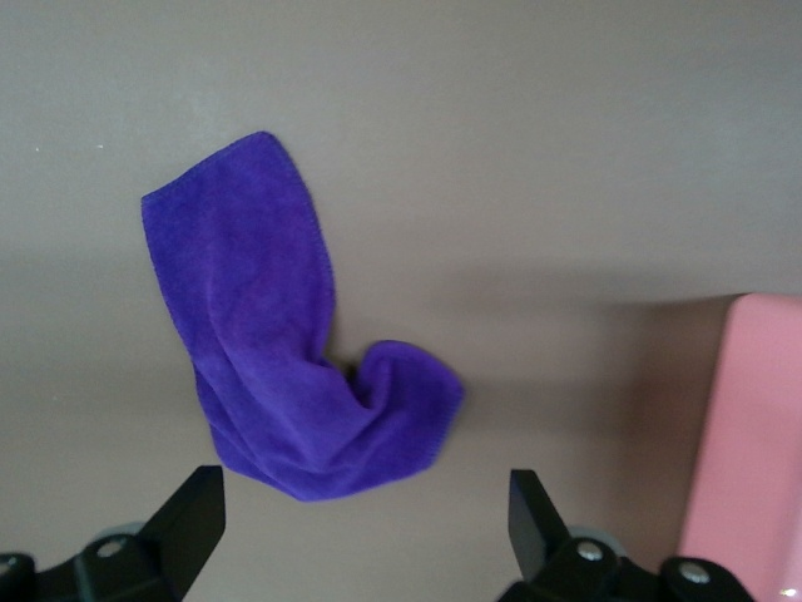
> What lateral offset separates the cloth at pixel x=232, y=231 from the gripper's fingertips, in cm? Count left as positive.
9.6
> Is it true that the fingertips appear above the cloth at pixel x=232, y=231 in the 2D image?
no
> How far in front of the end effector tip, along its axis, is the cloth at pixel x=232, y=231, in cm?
15.3
